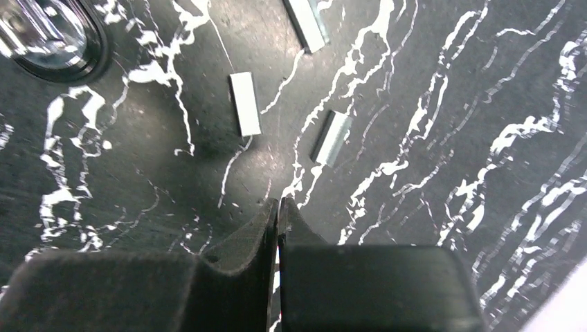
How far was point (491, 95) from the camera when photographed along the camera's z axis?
21.8 cm

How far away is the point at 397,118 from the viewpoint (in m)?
0.20

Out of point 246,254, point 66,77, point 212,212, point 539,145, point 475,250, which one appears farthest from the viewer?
point 475,250

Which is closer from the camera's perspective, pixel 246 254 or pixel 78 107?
pixel 246 254

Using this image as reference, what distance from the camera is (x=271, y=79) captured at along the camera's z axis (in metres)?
0.17

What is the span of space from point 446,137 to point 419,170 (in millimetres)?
31

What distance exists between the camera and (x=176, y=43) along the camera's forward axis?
149 millimetres

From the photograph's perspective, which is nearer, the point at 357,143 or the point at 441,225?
the point at 357,143

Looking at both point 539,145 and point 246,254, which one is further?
point 539,145

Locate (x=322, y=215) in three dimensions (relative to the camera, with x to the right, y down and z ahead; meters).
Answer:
(0.020, 0.034, 0.218)

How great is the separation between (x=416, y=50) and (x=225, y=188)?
14.8 cm

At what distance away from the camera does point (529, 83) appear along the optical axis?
225 millimetres

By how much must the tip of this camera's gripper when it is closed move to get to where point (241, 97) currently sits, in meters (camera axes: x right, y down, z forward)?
(-0.021, -0.057, 0.016)

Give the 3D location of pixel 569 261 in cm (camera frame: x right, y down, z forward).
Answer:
(32.5, 11.0, 35.1)

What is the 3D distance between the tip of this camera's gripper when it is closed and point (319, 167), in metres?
0.06

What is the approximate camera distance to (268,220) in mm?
117

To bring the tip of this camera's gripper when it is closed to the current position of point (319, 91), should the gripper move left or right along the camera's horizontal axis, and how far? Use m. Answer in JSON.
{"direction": "right", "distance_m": 0.023}

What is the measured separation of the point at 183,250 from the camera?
197 mm

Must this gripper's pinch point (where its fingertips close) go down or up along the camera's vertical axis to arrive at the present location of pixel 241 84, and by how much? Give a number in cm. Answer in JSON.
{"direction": "up", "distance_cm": 6.4}

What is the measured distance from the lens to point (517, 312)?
1.197 feet

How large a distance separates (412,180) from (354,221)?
0.06m

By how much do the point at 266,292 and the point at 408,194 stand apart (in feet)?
0.52

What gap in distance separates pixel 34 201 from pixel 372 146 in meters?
0.20

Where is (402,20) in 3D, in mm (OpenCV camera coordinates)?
(64, -88, 177)

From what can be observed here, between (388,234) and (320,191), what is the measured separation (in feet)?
0.26

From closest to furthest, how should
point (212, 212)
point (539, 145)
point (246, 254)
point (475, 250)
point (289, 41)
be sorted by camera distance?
1. point (246, 254)
2. point (289, 41)
3. point (212, 212)
4. point (539, 145)
5. point (475, 250)

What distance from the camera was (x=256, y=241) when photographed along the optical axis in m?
0.09
